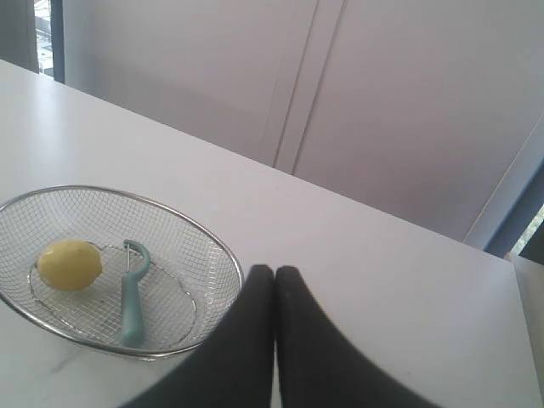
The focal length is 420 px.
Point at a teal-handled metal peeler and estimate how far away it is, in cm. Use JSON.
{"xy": [133, 329], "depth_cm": 45.0}
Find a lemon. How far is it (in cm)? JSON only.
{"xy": [69, 263], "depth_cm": 46.9}
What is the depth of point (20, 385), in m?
0.400
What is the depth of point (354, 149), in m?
1.240
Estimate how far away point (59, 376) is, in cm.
41.5
